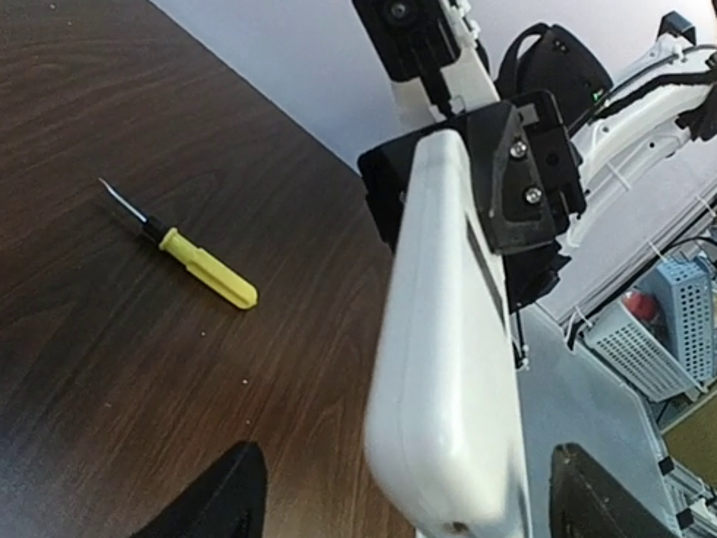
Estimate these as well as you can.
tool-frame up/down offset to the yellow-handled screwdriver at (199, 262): 8.0 cm down.
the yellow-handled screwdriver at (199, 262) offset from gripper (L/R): 14.7 cm to the left.
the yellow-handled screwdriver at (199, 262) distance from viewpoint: 32.9 cm.
